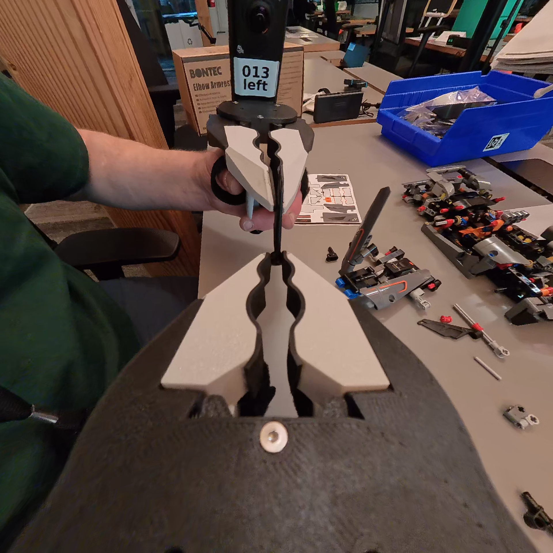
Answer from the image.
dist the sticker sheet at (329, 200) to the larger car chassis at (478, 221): 21.2 cm.
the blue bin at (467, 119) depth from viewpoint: 40.0 cm.
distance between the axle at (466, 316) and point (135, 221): 74.1 cm.
